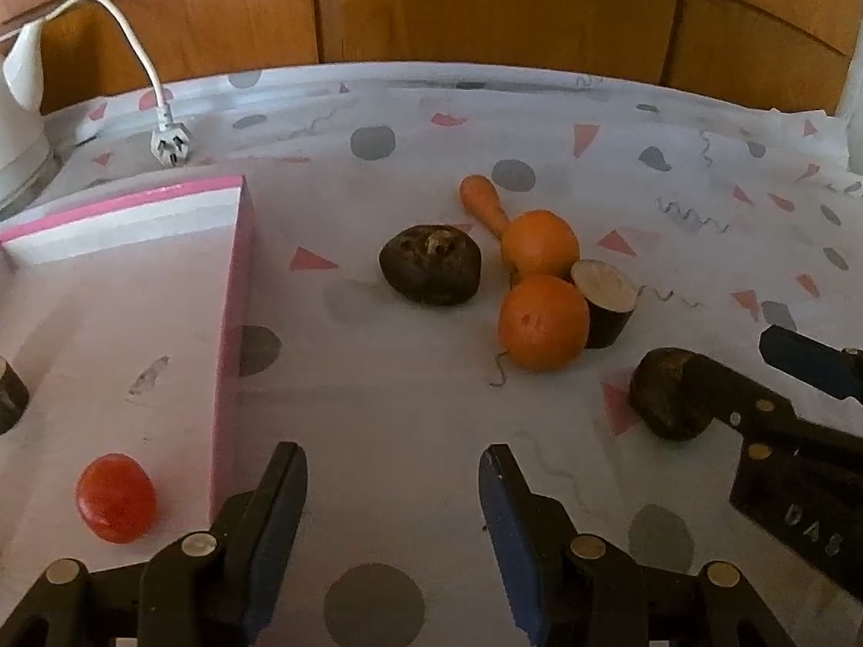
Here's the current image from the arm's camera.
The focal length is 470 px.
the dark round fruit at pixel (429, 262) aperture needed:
4.7 cm
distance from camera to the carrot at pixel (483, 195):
27.0 cm
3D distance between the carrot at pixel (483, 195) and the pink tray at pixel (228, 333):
17.2 cm
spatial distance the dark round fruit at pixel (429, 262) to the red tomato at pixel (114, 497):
16.0 cm
